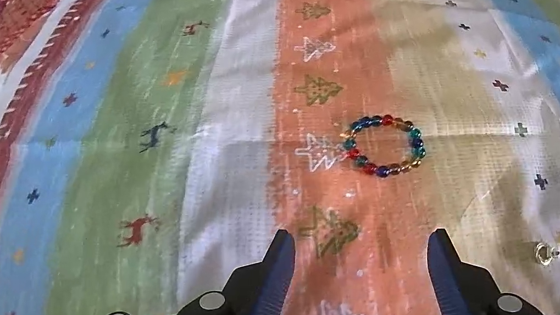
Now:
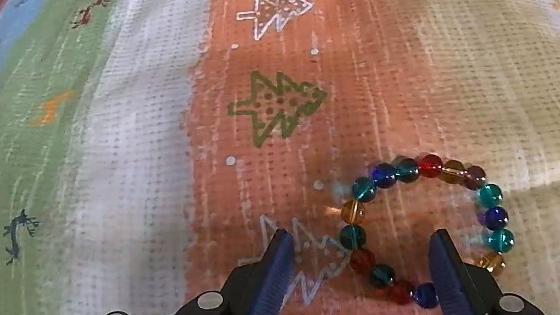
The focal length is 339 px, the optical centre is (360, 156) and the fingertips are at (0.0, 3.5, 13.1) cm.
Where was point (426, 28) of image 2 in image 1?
[394, 63]
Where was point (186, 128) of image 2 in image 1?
[271, 95]
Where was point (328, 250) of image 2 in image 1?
[338, 150]
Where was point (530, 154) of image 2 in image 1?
[439, 120]
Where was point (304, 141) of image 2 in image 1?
[330, 106]
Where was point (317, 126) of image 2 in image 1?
[337, 100]
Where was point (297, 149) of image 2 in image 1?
[327, 109]
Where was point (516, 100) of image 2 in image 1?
[436, 98]
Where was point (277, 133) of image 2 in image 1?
[317, 102]
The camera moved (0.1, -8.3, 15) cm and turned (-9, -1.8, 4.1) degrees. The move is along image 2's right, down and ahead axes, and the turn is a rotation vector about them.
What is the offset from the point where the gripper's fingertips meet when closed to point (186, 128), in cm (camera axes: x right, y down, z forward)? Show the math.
Match in image 1: (271, 95)
Lens distortion: too large to triangulate
Depth by eye ≈ 13.6 cm
Right of the camera ≈ -7.7 cm
Down from the camera ≈ -1.2 cm
From the fingertips = (right, down, depth) − fingertips = (-7.7, -1.2, 13.6) − (0.0, 3.5, 13.1) = (-7.7, -4.7, 0.5) cm
Is that point where the fingertips would close? no
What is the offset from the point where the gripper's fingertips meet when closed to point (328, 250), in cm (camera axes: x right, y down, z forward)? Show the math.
Match in image 1: (338, 150)
Lens distortion: small
Corrected for the turn = (338, 150) rotated by (9, 1.8, -4.1) degrees = (346, 97)
Parallax in y = 97 − 250 = -153 px
Pixels from centre = 97 − 156 = -59 px
Depth = (focal length × move down − pixels from centre × move ahead) ÷ parallax = (339 × (-8.3) − (-59) × 15) ÷ (-153) = (-2813.7 − (-885)) ÷ (-153) = -1928.7 ÷ (-153) = 12.6 cm
Right of the camera = (x − centre x) × depth ÷ focal length = (328 − 360) × 12.6 ÷ 339 = -1.2 cm
Down from the camera = (y − centre y) × depth ÷ focal length = (250 − 156) × 12.6 ÷ 339 = 3.5 cm
From the fingertips = (right, down, depth) − fingertips = (-1.2, 3.5, 12.6) − (0.0, 3.5, 13.1) = (-1.2, 0.0, -0.5) cm
Is that point where the fingertips would close? yes
